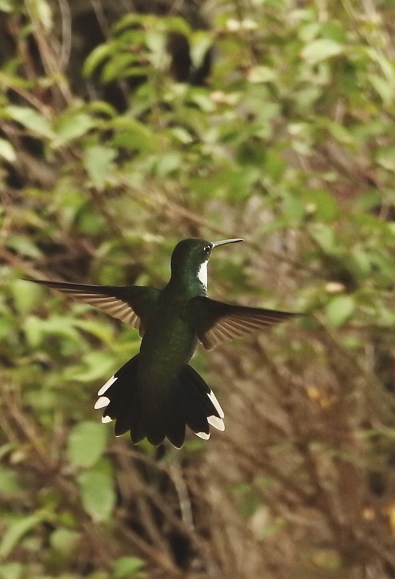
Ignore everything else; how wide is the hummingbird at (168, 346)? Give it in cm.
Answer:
11.3
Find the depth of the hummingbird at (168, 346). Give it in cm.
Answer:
50.6
